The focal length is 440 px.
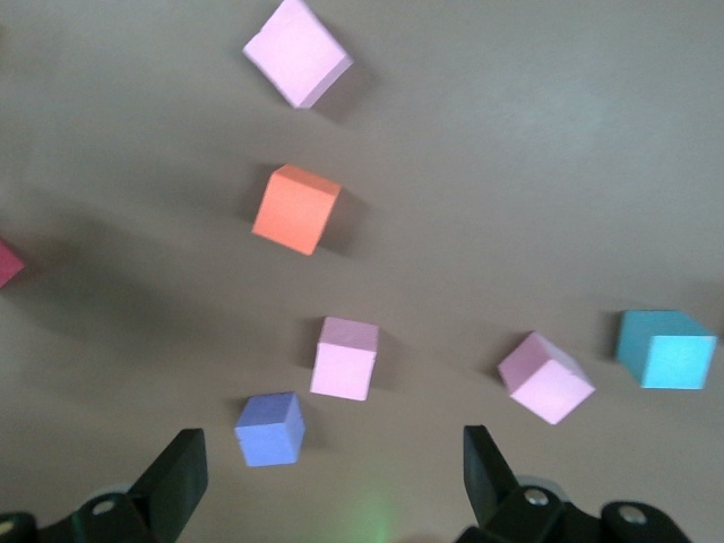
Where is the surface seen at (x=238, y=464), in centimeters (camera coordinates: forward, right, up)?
(58.8, -17.1, -25.8)

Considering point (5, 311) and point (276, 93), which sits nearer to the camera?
point (276, 93)

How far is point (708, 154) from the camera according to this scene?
41.7 centimetres

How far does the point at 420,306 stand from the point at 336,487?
0.291m

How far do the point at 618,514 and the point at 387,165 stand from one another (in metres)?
0.381

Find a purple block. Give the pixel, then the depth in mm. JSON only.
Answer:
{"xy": [273, 430], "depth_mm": 488}

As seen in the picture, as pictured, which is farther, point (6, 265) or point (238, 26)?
point (6, 265)

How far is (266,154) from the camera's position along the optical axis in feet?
1.453

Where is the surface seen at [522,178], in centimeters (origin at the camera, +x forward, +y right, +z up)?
(43.5, 15.7, 9.5)

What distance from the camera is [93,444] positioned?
591 millimetres

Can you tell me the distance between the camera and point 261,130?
1.427 ft

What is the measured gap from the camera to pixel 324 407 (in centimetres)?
54.7

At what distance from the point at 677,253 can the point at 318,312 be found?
0.387m

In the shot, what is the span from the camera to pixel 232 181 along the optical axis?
455mm

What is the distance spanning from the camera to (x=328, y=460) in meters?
0.576

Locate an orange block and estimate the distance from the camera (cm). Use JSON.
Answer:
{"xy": [296, 208], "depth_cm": 40.0}

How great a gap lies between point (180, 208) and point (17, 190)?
182 mm

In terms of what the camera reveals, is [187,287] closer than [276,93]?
No

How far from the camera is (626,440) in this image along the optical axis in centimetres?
53.8
